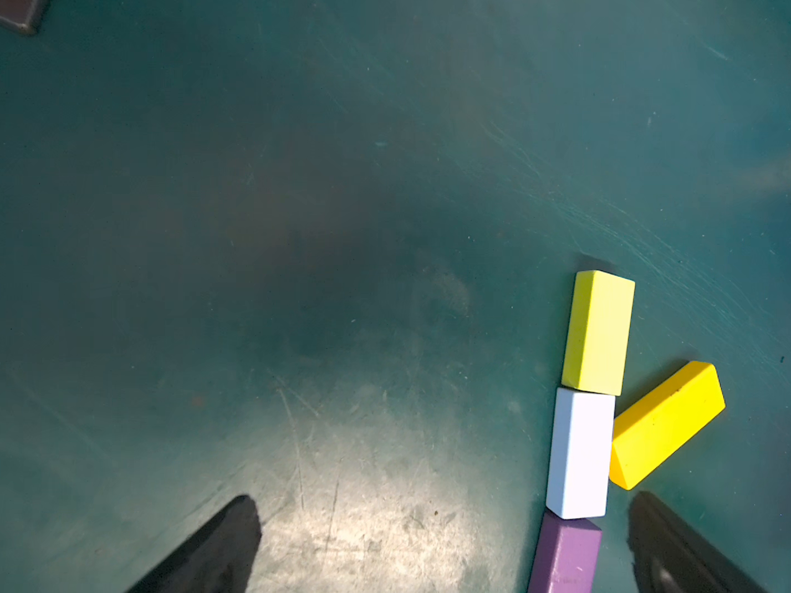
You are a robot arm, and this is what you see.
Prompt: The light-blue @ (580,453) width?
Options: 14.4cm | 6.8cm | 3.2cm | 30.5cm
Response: 3.2cm

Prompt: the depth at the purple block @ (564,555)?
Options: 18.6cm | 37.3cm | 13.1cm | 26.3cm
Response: 18.6cm

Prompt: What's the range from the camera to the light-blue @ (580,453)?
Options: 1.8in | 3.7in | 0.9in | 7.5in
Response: 7.5in

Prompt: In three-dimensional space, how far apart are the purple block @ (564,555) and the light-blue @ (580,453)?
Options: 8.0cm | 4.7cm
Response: 4.7cm

